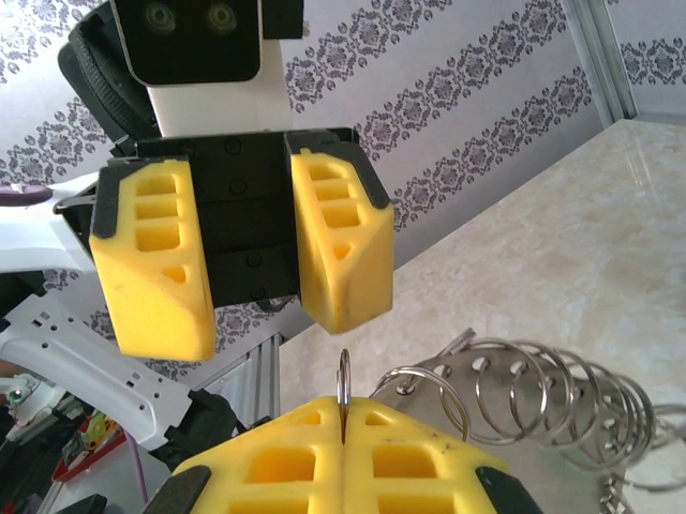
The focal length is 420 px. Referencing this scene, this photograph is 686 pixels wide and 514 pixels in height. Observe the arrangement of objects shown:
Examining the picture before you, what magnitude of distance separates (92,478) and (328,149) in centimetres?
91.4

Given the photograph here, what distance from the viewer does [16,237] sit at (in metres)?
0.292

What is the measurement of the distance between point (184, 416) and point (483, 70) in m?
0.668

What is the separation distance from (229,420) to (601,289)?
44.5 centimetres

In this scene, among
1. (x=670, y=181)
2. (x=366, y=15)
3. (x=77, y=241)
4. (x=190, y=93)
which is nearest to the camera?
(x=190, y=93)

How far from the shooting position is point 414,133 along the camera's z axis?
70.8cm

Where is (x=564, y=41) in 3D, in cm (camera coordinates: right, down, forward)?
(36.2, -36.1, 68.2)

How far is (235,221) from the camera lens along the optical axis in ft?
0.539

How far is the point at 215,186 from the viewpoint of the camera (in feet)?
0.511

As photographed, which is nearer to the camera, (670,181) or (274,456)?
(274,456)

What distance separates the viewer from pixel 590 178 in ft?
2.032

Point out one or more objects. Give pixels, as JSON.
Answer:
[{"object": "keyring", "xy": [515, 391]}]

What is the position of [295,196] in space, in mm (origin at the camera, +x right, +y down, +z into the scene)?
(-15, -21, 136)

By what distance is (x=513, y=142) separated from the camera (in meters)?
0.739

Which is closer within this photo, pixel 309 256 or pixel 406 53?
pixel 309 256

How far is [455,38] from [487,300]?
0.416 meters

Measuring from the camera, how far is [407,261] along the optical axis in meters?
0.740

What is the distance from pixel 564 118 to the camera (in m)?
0.735
